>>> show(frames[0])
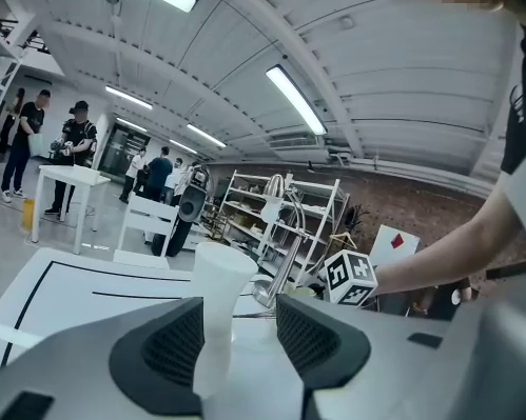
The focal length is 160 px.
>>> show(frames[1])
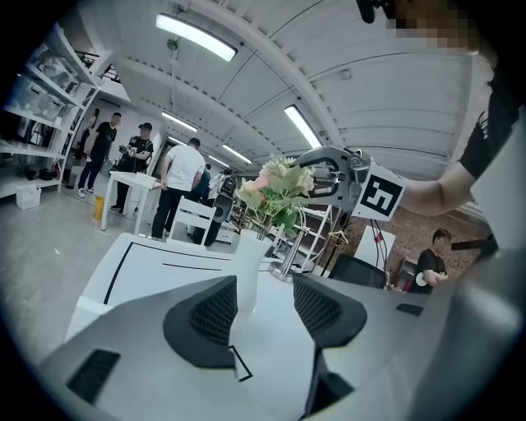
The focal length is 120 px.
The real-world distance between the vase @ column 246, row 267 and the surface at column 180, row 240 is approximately 2.3 m.
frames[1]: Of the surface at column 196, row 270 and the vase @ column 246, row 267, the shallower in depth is the vase @ column 246, row 267.
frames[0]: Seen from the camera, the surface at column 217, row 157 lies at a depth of 5.2 m.
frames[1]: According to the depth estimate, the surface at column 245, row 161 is 5.1 m from the camera.
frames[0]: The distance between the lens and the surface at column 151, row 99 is 3.2 m.
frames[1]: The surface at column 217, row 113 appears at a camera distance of 2.7 m.
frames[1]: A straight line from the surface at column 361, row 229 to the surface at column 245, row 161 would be 4.9 m long.
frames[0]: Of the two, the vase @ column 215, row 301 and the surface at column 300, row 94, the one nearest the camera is the vase @ column 215, row 301.
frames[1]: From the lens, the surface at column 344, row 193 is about 0.2 m away.
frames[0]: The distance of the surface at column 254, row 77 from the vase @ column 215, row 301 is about 2.9 m.
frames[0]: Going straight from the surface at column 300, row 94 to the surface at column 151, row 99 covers 4.1 m.
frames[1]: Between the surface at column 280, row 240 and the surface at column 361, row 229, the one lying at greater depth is the surface at column 280, row 240.
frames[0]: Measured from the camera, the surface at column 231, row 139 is 4.6 m away.
